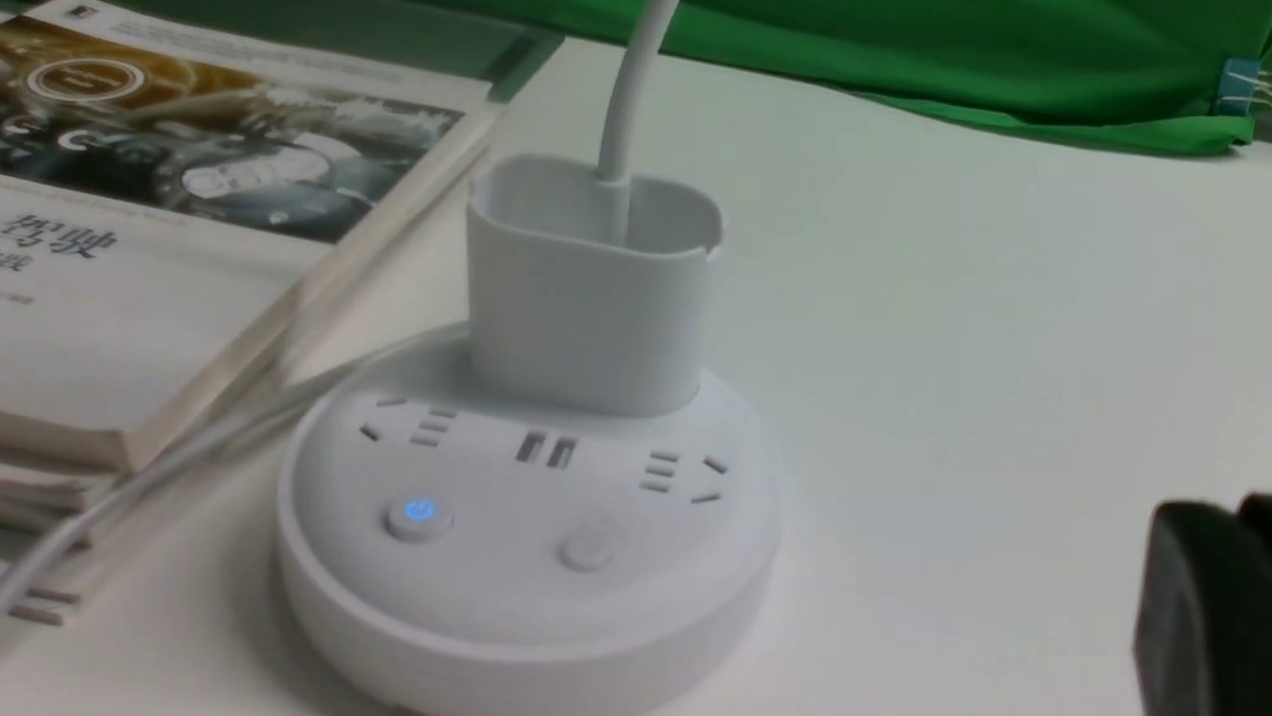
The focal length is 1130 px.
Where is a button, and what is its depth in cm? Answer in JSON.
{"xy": [416, 517], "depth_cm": 27.2}
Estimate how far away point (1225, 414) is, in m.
0.390
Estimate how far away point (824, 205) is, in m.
0.470
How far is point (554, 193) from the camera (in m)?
0.312
